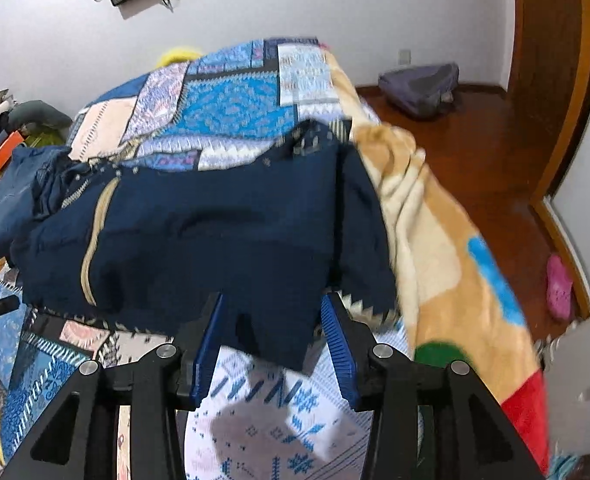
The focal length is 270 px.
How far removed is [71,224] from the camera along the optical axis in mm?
172

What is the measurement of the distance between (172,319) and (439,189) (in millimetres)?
282

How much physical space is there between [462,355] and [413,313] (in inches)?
1.79

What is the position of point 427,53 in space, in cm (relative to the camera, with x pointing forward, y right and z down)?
(112.7, 80.4, -106.4)

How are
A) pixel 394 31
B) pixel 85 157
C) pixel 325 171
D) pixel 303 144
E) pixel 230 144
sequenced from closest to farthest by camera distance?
pixel 325 171 < pixel 303 144 < pixel 230 144 < pixel 85 157 < pixel 394 31

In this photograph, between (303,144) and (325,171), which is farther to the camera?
(303,144)

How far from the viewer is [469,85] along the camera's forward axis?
4.152 feet

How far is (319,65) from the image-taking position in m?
0.508

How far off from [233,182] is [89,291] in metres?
0.140

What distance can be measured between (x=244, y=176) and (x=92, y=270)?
0.132 meters

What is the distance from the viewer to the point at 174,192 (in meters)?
0.159

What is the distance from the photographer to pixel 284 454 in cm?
9.3

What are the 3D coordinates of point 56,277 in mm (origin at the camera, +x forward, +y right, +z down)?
(166, -212, 35)

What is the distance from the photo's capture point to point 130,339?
0.548 ft

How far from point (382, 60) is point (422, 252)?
1.460 m

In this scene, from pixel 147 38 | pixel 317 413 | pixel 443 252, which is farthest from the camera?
pixel 147 38

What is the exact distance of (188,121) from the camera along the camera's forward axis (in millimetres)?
448

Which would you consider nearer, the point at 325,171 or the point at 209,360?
the point at 209,360

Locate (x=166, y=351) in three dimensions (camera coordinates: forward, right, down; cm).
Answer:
(7.0, -3.9, 3.5)

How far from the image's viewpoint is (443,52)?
110.5 centimetres

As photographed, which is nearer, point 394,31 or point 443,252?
point 443,252

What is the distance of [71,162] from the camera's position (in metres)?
0.349

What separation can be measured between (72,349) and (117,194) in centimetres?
16.4
